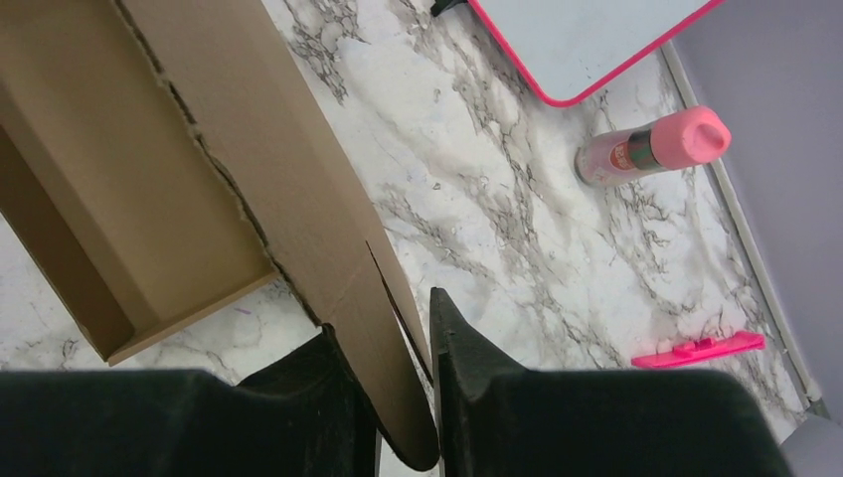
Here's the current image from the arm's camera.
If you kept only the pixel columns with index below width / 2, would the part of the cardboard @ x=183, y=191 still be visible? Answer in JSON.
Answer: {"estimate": "yes"}
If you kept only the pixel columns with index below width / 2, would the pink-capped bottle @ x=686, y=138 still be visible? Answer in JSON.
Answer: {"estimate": "no"}
